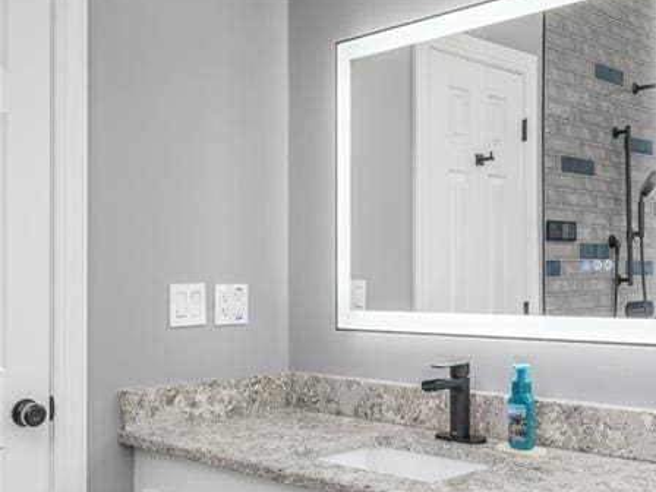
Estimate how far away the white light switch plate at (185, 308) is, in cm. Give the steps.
Opposite edges: (187, 283), (187, 327)
Actual size ≈ 12.5 cm
Apparent size = 327 - 283 = 44 px
Focal length ≈ 840 px
Depth = focal length · actual size / apparent size = 840 · 12.5 / 44 = 238.6 cm
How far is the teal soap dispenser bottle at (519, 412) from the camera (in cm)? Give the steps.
Opposite edges: (521, 363), (521, 451)
Actual size ≈ 19.7 cm
Apparent size = 451 - 363 = 88 px
Depth = focal length · actual size / apparent size = 840 · 19.7 / 88 = 188.0 cm
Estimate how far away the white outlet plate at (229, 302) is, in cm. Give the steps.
Opposite edges: (231, 283), (231, 326)
Actual size ≈ 12.7 cm
Apparent size = 326 - 283 = 43 px
Depth = focal length · actual size / apparent size = 840 · 12.7 / 43 = 248.1 cm
